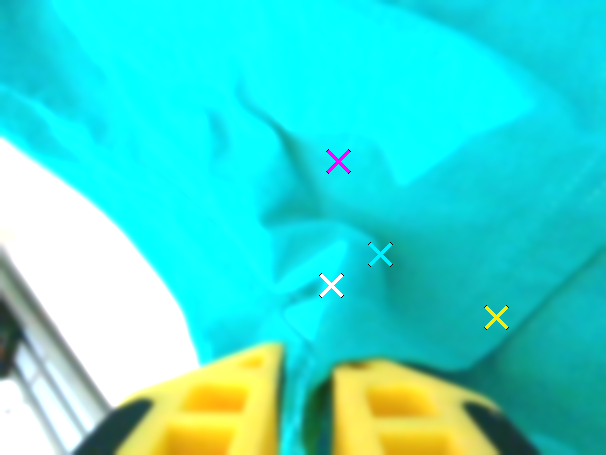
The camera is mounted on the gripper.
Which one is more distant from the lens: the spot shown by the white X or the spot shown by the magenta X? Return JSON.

{"value": "spot shown by the magenta X"}

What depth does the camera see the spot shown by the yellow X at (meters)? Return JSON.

{"value_m": 0.122}

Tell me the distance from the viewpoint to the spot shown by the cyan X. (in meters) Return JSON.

{"value_m": 0.136}

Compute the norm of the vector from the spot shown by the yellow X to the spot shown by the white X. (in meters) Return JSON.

{"value_m": 0.055}

